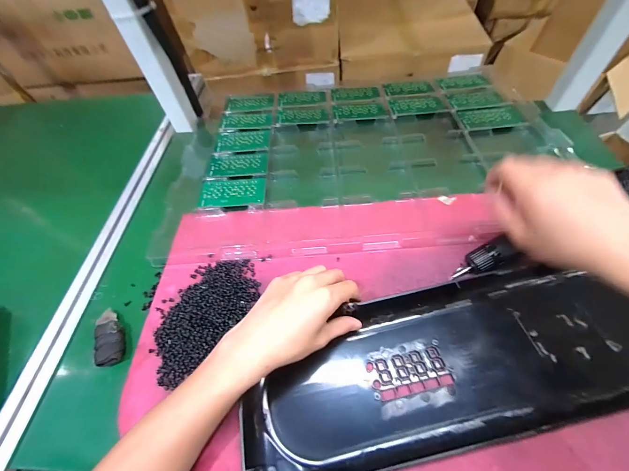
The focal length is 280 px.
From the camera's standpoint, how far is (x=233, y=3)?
813 millimetres

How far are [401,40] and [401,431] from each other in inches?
50.04

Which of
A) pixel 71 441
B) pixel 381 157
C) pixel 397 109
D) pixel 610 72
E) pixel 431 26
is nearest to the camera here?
pixel 71 441

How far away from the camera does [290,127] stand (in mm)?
557

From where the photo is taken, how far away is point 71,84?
95.8 centimetres

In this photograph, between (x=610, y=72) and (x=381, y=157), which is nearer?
(x=381, y=157)

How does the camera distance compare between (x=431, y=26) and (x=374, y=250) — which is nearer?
(x=374, y=250)

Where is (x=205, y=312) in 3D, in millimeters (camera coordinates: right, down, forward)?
(-133, 95, 342)

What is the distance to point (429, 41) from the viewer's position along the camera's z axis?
106.6 centimetres

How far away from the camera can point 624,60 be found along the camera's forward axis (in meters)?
1.453

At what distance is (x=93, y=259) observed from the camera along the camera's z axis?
43.0cm

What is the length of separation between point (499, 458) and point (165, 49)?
71.7 centimetres

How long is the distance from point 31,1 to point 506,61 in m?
2.091

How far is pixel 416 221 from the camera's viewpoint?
1.369ft

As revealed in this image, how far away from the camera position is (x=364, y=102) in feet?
1.941

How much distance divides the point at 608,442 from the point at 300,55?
43.76 inches

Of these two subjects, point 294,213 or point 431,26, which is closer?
point 294,213

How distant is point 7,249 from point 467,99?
144.8 centimetres

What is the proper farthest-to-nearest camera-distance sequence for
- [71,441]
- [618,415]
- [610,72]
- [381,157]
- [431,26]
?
[610,72]
[431,26]
[381,157]
[71,441]
[618,415]

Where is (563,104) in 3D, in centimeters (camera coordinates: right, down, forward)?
(46.7, -24.5, 52.5)

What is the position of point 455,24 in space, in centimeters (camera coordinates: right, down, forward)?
(53.2, -79.5, 105.2)

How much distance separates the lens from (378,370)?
29.8 cm

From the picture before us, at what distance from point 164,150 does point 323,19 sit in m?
0.676
